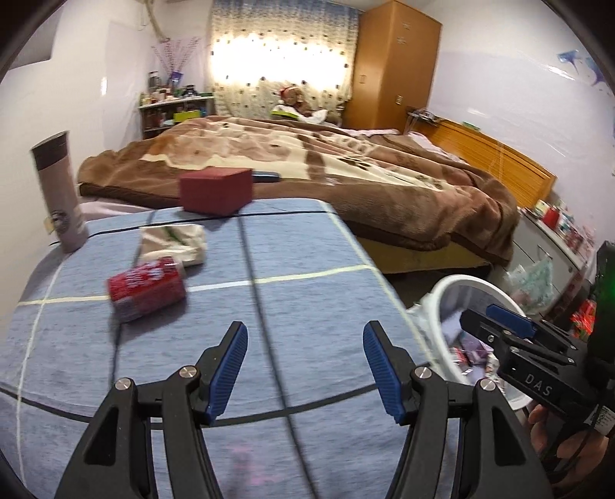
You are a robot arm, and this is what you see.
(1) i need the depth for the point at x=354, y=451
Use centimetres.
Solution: 14.4 centimetres
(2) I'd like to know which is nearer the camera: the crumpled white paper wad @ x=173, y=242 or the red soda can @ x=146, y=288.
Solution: The red soda can
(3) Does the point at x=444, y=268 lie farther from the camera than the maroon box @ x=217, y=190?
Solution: Yes
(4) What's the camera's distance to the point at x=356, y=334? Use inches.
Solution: 9.2 inches
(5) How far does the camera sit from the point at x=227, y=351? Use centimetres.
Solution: 8.9 centimetres
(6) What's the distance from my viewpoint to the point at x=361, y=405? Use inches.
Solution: 7.0 inches
